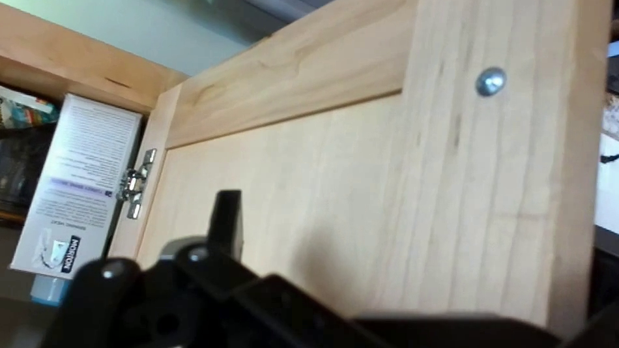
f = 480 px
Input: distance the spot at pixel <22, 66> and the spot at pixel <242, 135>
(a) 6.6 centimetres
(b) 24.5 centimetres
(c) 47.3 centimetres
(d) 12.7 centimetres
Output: b
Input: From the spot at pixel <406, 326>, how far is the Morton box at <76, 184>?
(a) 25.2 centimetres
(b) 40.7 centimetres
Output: b
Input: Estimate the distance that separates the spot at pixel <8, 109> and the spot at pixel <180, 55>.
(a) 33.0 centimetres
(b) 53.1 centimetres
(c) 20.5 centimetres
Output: a
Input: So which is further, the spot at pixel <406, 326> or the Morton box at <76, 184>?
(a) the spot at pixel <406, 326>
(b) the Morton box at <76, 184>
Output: b
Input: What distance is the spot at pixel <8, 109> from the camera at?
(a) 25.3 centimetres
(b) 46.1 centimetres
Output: b
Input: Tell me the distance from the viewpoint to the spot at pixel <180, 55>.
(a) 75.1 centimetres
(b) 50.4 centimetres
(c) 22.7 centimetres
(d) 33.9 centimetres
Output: a
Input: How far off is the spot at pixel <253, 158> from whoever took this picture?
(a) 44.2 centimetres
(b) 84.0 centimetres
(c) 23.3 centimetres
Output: c
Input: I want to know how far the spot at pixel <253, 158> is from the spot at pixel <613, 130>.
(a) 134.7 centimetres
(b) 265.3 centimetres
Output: a
